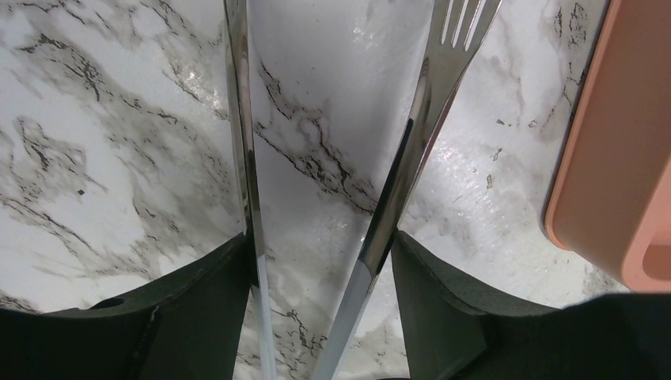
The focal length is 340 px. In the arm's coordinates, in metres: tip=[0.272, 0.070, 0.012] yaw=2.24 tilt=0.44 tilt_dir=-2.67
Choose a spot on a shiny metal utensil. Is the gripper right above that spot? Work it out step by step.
Shiny metal utensil: pixel (462, 17)
Where the gripper would land: (321, 232)
Offset right in the picture ≈ 0.051 m
Offset up in the picture ≈ 0.086 m
Picture right, in the arm's axes = (cos(yaw), sin(yaw)) = (cos(2.24), sin(2.24)) = (-0.620, 0.784)
Picture up, in the arm's axes = (-sin(yaw), cos(yaw)) = (-0.784, -0.620)
Move = offset right × picture right + offset up × picture up = 0.051 × (-0.620, 0.784) + 0.086 × (-0.784, -0.620) = (-0.099, -0.013) m
Goal = tip + move = (0.272, 0.070) + (-0.099, -0.013) = (0.173, 0.057) m
Length of the move = √((-0.099)² + (-0.013)²) = 0.100 m
Lined up (within 0.02 m)? 0.100 ≥ 0.02, so no
